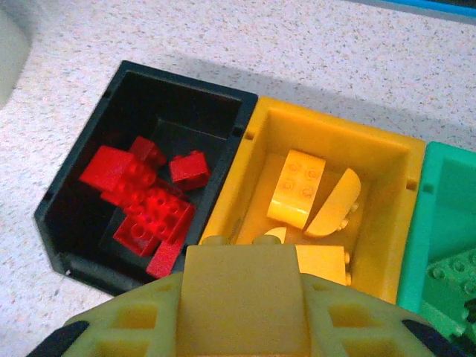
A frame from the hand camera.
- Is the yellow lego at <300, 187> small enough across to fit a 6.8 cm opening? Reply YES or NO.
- YES
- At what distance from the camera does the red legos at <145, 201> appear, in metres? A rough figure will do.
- ~0.23 m
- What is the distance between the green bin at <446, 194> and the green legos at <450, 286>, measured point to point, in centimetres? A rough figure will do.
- ~7 cm
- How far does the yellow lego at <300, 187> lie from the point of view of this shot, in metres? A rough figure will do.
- ~0.23 m
